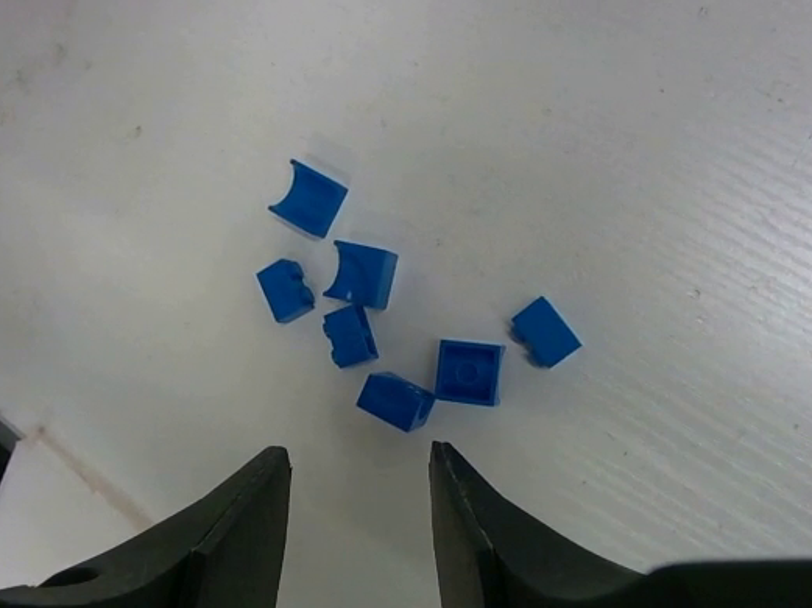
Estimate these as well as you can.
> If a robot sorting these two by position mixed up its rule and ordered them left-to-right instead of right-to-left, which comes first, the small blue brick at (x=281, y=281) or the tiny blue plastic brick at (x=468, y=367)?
the small blue brick
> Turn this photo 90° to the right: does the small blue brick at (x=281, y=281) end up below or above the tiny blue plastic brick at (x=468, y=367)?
above
